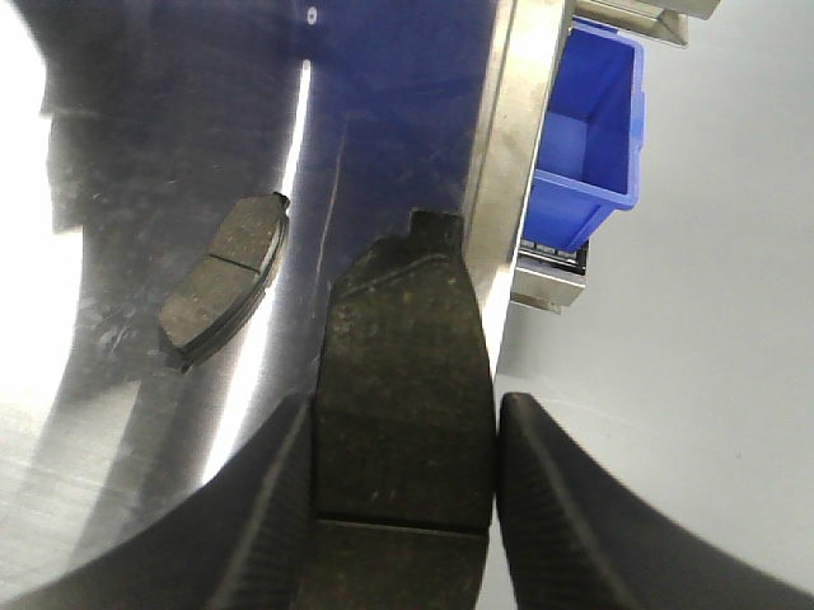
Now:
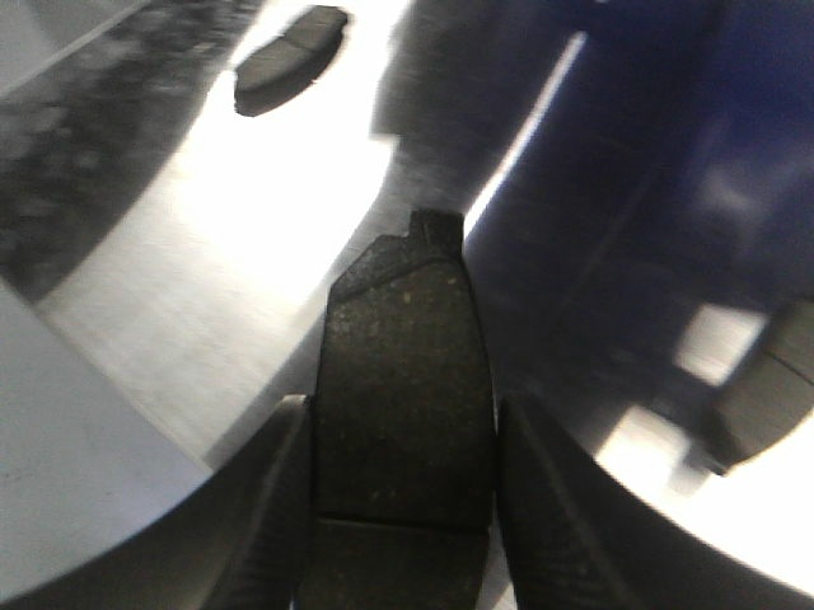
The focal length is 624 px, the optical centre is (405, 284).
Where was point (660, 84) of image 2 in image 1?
[154, 47]
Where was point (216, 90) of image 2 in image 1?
out of view
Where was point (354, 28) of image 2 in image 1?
out of view
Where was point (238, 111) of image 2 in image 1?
out of view
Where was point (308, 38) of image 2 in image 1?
out of view
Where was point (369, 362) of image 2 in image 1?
moved
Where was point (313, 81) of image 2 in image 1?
out of view
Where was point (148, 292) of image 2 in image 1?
out of view
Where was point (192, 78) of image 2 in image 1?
out of view
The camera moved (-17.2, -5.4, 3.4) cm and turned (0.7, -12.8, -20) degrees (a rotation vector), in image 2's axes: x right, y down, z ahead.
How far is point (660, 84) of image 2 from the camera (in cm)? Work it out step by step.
Same point in image 1: (154, 47)
Lens distortion: small
Corrected for the turn = (154, 47) rotated by (-0.7, 12.8, 20) degrees = (391, 22)
Shift in x = 391 − 660 = -269 px
Pixels from centre = 391 − 405 = -14 px
Depth = (focal length × move right − pixels from centre × move ahead) / shift = (624 × (-17.2) − (-14) × 3.4) / (-269) = (-10732.8 − (-47.6)) / (-269) = -10685.2 / (-269) = 39.7 cm
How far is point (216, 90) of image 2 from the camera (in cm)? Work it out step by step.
Same point in image 1: out of view, so can't triangulate
Depth ≈ 40.2 cm
